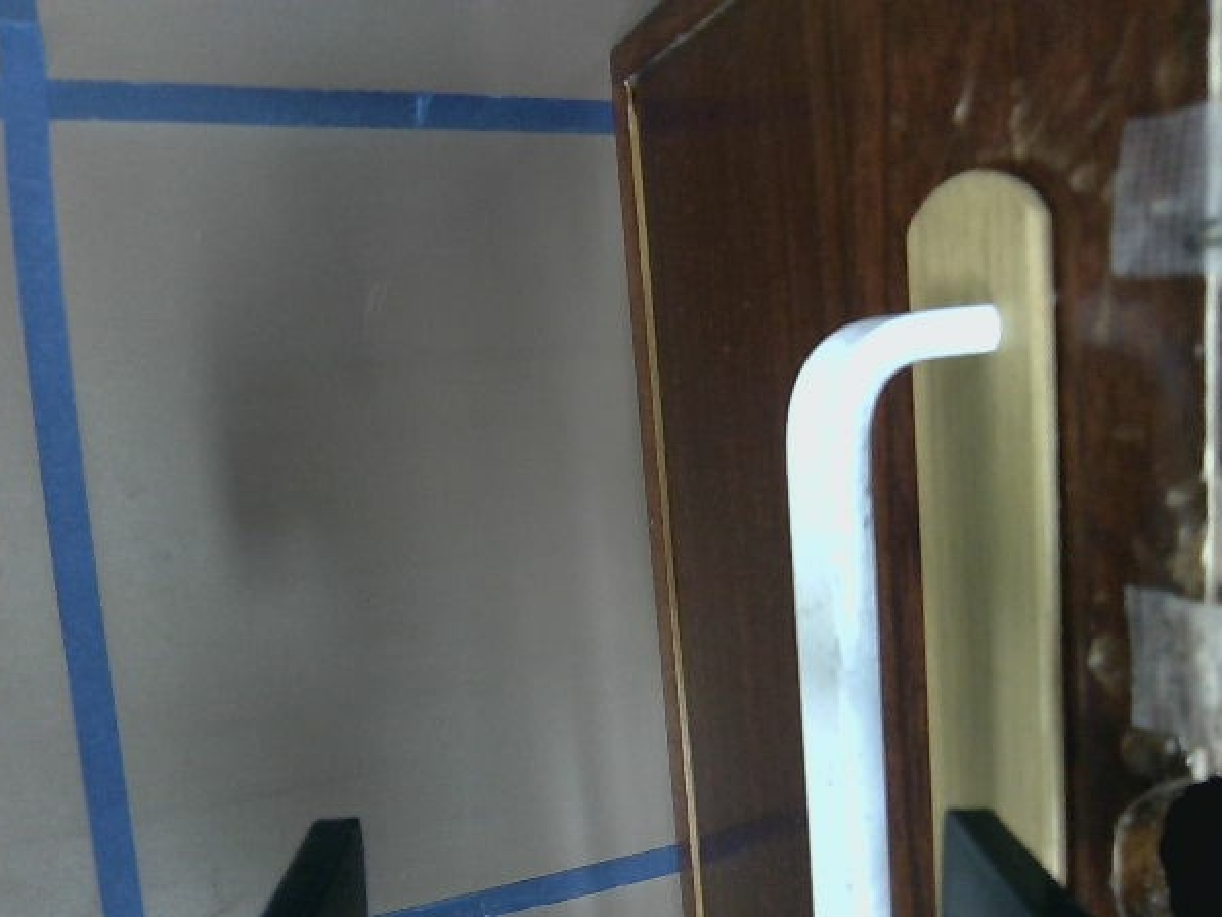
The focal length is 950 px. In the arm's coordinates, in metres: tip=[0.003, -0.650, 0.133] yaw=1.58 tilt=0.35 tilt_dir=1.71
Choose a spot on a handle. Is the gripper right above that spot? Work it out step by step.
Handle: pixel (838, 656)
Where the gripper would land: (464, 657)
Error right in the image ~ 0.023 m
Error up in the image ~ 0.033 m
Image right, in the arm's axes = (cos(yaw), sin(yaw)) = (cos(1.58), sin(1.58)) = (-0.009, 1.000)
Image up, in the arm's axes = (-sin(yaw), cos(yaw)) = (-1.000, -0.009)
Move = error right * image right + error up * image up = 0.023 * (-0.009, 1.000) + 0.033 * (-1.000, -0.009) = (-0.033, 0.023) m
New position = tip + move = (0.003, -0.650) + (-0.033, 0.023) = (-0.030, -0.627) m
Distance to move = sqrt((-0.033)**2 + 0.023**2) = 0.040 m
Lined up (within 0.02 m)? 0.040 >= 0.02, so no
